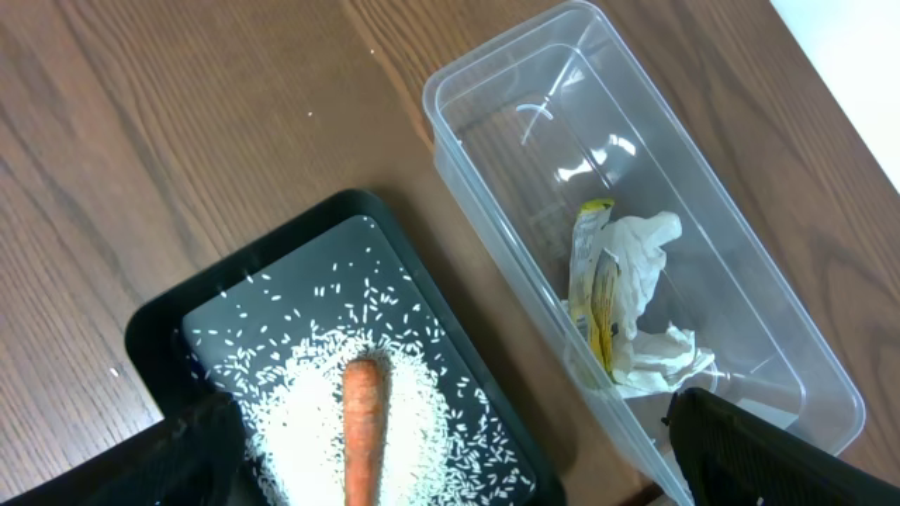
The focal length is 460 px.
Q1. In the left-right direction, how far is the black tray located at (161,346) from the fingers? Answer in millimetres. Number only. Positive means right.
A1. -202

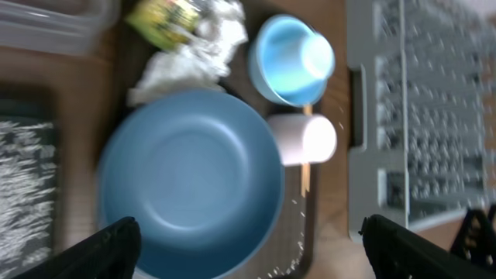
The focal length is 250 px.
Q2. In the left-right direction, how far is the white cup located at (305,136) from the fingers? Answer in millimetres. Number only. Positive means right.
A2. +67

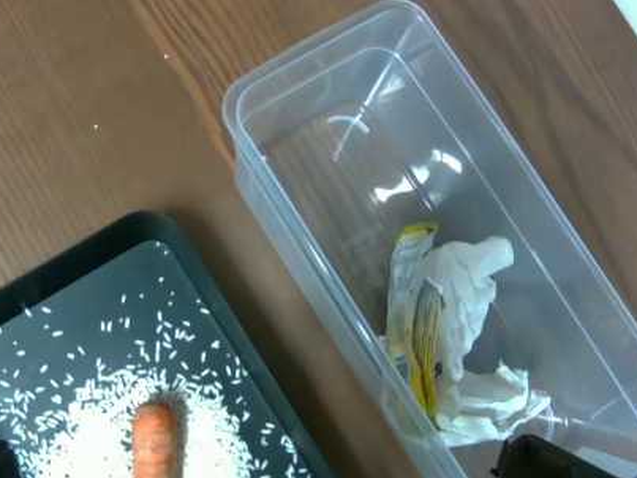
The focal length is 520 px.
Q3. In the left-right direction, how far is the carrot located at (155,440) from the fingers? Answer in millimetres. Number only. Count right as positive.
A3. -60

